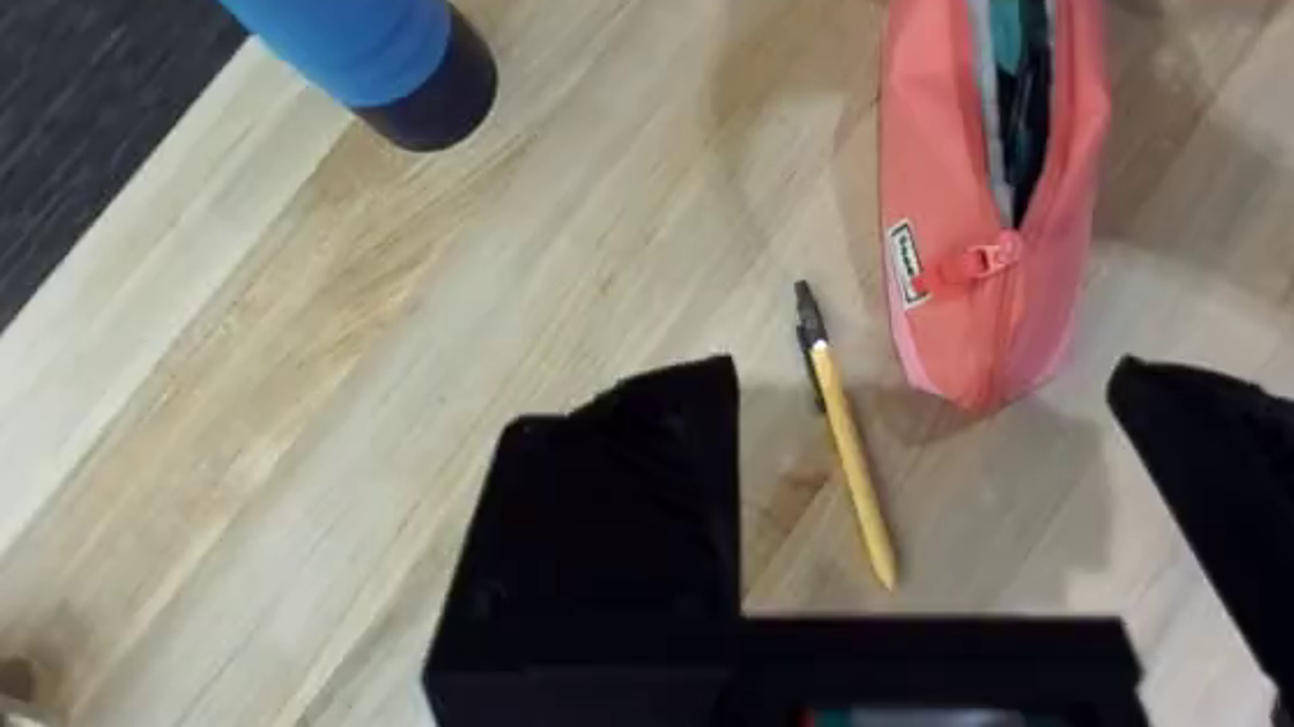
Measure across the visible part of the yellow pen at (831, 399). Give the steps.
True size ≈ 14.8 cm
Edges: (794, 282), (892, 589)
Apparent size = √((892 − 794)² + (589 − 282)²) = 322 px
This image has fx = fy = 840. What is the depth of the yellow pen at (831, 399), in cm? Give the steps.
Distance = focal length × true size ÷ apparent size = 840 × 14.8 ÷ 322 = 38.6 cm
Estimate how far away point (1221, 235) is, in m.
0.397
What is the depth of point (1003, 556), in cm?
38.1
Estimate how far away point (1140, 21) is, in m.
0.421
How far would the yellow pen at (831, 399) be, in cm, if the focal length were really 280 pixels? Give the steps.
Distance = focal length × true size ÷ apparent size = 280 × 14.8 ÷ 322 = 12.9 cm
